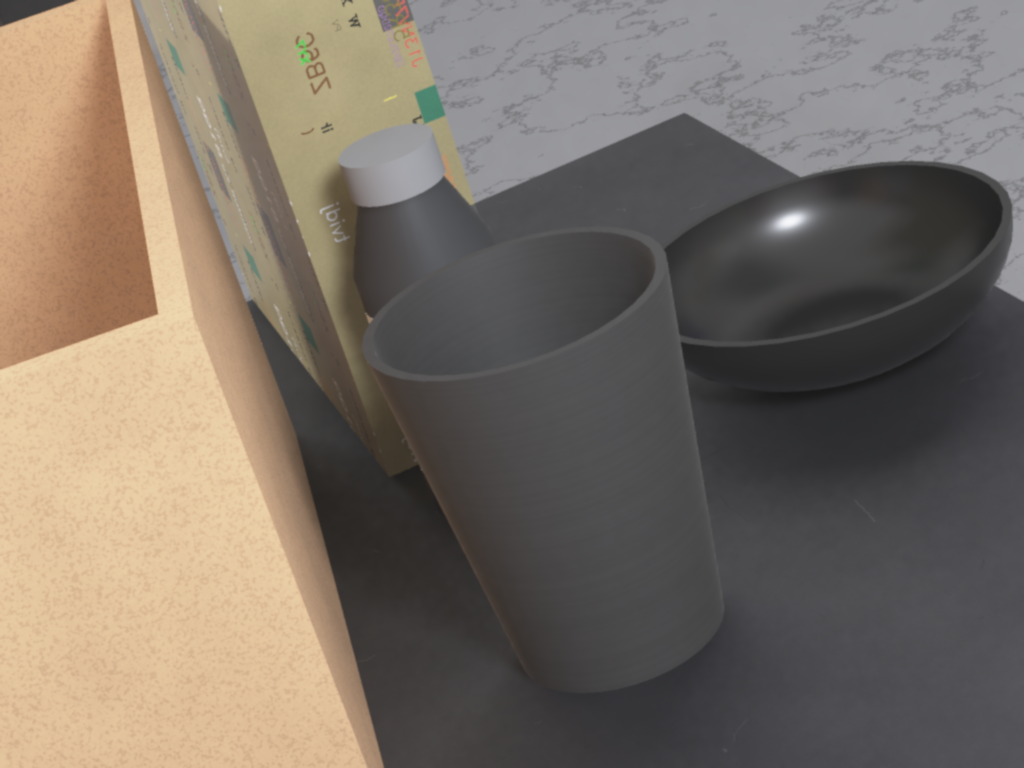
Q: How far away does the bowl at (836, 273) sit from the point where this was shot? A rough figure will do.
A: Roughly 37 inches
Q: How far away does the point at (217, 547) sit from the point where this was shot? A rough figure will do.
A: Roughly 26 inches
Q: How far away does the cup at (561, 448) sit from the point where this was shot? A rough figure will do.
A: Roughly 29 inches
